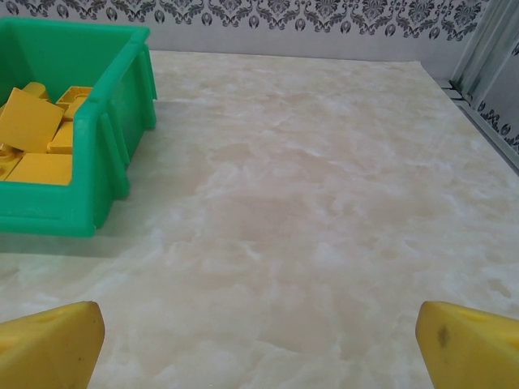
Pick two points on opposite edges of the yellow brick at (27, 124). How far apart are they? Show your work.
Actual size ≈ 3.8 cm
Opposite edges: (17, 147), (39, 99)
Size in the image = √((39 − 17)² + (147 − 99)²) = 53 px
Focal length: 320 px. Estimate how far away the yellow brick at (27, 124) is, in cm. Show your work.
Depth = focal length × actual size ÷ size in the image = 320 × 3.8 ÷ 53 = 22.9 cm
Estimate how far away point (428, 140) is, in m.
0.313
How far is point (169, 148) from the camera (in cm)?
28.0
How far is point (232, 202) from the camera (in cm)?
23.9
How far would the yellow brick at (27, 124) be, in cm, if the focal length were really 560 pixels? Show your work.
Depth = focal length × actual size ÷ size in the image = 560 × 3.8 ÷ 53 = 40.2 cm
